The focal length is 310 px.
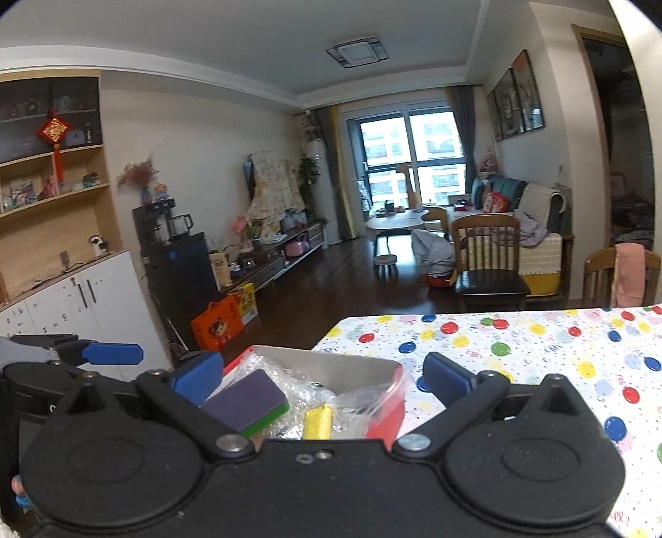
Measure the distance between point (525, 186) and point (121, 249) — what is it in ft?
10.82

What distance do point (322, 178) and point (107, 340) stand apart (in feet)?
13.05

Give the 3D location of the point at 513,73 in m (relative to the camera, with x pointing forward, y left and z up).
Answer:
(2.010, -1.769, 1.976)

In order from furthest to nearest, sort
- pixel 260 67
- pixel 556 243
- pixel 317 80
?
pixel 317 80 > pixel 260 67 > pixel 556 243

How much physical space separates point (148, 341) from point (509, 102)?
12.947ft

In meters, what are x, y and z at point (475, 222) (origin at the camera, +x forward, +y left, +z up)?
(1.729, -0.921, 0.378)

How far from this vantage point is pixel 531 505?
0.108ft

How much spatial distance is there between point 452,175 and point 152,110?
4296 millimetres

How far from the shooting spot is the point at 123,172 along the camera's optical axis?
189.2 cm

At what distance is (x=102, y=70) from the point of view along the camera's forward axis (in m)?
1.36

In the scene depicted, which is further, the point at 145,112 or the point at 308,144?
the point at 308,144

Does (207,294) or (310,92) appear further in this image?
(310,92)

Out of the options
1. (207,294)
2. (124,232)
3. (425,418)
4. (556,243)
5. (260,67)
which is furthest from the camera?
(260,67)

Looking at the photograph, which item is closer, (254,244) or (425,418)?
(425,418)

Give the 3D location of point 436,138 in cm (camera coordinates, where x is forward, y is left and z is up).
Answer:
(435.3, -176.7, 231.2)

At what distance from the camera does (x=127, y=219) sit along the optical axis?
6.582 feet

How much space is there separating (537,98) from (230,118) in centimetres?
317.6

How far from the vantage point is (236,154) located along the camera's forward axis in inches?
127.99

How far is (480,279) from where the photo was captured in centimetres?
165.7

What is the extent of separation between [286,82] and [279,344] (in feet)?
11.07

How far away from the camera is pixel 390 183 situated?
4912 mm

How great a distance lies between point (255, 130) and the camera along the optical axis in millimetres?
3578

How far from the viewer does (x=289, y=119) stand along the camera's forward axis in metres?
4.38
